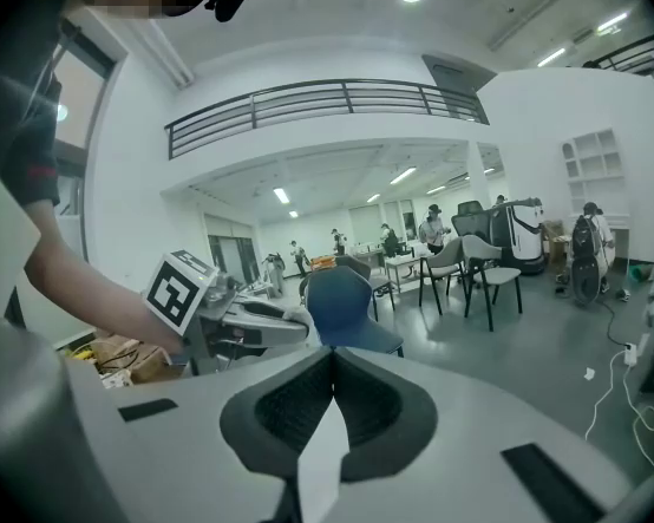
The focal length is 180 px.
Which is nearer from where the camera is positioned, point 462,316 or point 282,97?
point 462,316

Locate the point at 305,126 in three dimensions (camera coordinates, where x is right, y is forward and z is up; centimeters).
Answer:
(-34.8, 230.7, 204.6)

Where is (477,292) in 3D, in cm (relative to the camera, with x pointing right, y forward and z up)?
(210.5, 202.8, -44.9)

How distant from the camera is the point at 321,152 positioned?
9.804 feet

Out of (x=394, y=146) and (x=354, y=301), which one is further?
(x=394, y=146)

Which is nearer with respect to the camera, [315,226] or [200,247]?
[200,247]

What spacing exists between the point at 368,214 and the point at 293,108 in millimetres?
3926

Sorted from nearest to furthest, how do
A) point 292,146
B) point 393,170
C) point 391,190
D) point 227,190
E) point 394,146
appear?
point 292,146 < point 394,146 < point 227,190 < point 393,170 < point 391,190

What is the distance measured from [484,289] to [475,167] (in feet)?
9.79

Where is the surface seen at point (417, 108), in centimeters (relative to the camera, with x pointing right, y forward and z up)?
(177.0, 259.3, 303.7)

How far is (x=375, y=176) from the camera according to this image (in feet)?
15.40

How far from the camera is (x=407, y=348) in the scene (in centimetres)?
148.8

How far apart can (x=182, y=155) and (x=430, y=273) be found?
4.05 meters

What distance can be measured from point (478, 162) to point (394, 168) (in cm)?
213.3

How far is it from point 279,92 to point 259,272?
5.01 m

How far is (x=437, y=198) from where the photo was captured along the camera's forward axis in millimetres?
5581

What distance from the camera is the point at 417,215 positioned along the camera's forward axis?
565.9 cm

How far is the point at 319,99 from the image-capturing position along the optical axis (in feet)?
7.94

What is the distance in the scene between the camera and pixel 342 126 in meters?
2.35

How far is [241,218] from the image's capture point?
5054 mm

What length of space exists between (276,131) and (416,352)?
3.31m

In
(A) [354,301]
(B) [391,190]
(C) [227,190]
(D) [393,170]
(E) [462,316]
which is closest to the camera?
(A) [354,301]

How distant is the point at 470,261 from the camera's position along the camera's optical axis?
1368 millimetres
